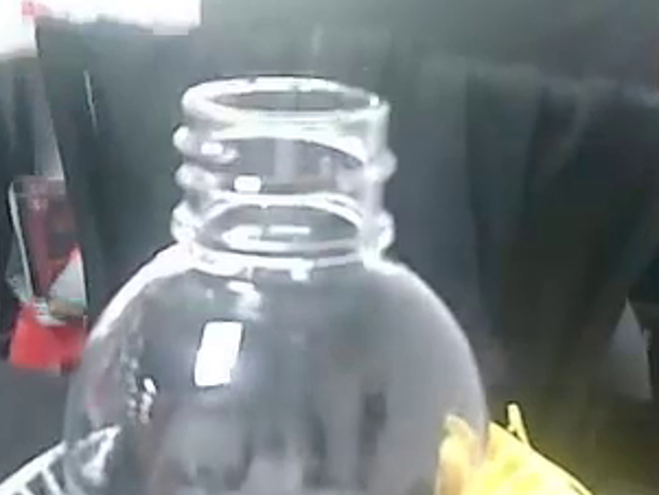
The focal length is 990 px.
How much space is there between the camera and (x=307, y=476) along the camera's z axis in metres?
0.088

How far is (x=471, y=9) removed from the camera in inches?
25.88

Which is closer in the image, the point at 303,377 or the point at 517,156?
the point at 303,377

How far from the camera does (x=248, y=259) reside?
0.092 metres

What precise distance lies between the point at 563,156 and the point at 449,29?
11.5 centimetres

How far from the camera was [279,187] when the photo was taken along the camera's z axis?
3.63 inches

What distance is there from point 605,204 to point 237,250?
1.915 feet

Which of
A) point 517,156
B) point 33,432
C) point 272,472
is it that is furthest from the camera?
point 517,156

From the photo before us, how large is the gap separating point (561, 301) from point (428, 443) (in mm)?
611

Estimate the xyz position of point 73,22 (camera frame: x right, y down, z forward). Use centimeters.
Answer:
(-17.3, -15.2, 66.8)

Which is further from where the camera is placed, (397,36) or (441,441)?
(397,36)

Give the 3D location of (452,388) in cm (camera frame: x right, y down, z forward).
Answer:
(1.2, 1.4, 9.7)

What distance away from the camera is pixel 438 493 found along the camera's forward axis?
0.092 m

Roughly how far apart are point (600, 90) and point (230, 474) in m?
0.562

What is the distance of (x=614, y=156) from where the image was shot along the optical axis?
0.627 meters

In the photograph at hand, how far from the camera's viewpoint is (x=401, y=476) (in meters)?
0.090

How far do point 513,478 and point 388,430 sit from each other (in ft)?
0.082

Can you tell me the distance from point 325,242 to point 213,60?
0.558 m

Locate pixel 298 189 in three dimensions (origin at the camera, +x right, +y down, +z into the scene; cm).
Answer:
(-0.3, -0.5, 9.2)

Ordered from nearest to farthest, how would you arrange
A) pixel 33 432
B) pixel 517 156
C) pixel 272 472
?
pixel 272 472 → pixel 33 432 → pixel 517 156

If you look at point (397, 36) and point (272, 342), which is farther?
point (397, 36)

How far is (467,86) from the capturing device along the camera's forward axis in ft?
1.988

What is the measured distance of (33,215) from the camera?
1.459 metres
